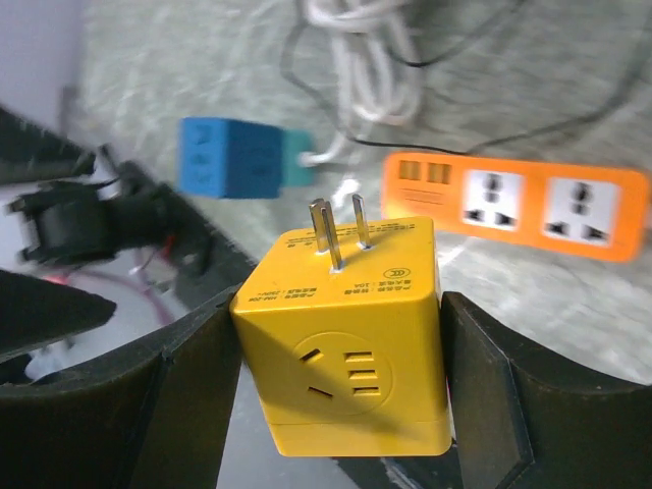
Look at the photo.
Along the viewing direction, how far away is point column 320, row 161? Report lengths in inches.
14.5 inches
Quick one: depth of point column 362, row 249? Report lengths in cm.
14.0 centimeters
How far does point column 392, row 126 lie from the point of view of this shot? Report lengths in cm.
33.3 centimeters
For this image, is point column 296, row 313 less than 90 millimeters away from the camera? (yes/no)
No
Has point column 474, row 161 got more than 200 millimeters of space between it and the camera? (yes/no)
Yes
